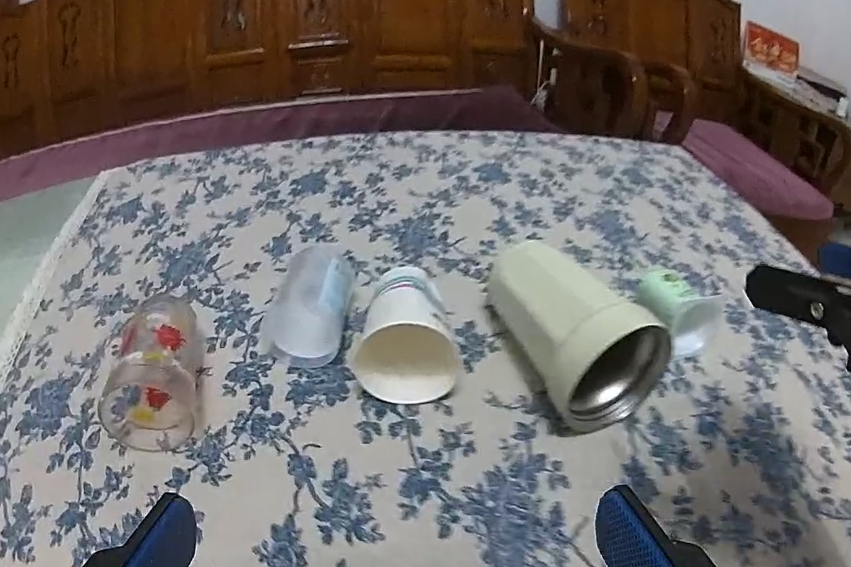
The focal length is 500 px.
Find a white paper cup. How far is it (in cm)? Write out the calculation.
Pixel: (405, 360)
Edge pixels: (365, 322), (459, 354)
Apparent size = √((459 - 365)² + (354 - 322)²) = 99 px
Actual size ≈ 6.3 cm
Depth = focal length × actual size / apparent size = 500 × 6.3 / 99 = 31.8 cm
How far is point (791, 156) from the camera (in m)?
1.080
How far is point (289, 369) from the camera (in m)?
0.369
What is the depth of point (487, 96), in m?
1.156
